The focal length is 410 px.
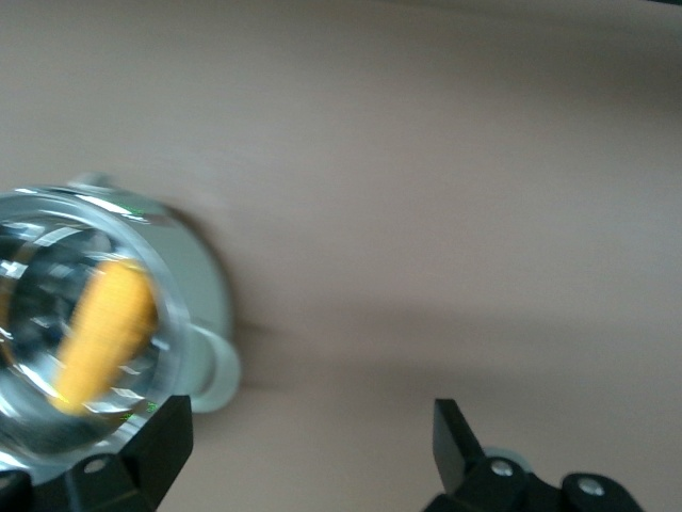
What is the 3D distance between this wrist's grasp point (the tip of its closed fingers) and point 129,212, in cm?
27.1

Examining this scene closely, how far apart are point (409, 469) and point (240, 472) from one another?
19.5cm

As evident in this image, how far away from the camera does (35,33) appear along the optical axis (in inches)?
17.37

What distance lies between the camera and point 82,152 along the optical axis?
0.45 m

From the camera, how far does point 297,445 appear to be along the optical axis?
46.9 cm

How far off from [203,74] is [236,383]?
1.068 ft

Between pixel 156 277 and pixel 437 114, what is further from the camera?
pixel 437 114

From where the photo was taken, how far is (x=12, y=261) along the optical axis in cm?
37.2

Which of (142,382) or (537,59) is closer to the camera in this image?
(142,382)

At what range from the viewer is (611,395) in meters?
0.47

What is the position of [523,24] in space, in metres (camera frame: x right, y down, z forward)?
(0.194, -0.251, 0.440)

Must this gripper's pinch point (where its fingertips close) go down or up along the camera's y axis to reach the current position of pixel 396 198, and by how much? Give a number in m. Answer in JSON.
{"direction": "up", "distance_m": 0.124}

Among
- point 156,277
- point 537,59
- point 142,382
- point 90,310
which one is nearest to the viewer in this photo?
point 156,277

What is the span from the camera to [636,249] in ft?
1.49

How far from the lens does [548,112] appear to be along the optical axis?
44.6cm

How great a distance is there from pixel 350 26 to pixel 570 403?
1.594 feet

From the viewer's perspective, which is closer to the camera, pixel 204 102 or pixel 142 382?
pixel 142 382

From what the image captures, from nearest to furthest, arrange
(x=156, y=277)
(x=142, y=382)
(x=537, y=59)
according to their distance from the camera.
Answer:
1. (x=156, y=277)
2. (x=142, y=382)
3. (x=537, y=59)

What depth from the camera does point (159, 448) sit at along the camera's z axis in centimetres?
12.3

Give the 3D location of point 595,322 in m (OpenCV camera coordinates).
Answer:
(0.282, 0.073, 0.459)

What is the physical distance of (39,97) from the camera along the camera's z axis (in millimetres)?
445

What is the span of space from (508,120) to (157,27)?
0.39m

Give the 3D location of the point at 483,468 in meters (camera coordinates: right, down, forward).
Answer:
(0.036, 0.054, 0.105)

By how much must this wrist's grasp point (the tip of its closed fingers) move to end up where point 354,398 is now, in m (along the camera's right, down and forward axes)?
(0.023, 0.099, 0.302)

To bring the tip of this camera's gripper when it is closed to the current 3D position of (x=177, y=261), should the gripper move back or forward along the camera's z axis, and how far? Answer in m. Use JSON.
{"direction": "forward", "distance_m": 0.196}

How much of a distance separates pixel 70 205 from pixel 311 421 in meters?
0.32

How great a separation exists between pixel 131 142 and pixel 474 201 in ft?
1.25
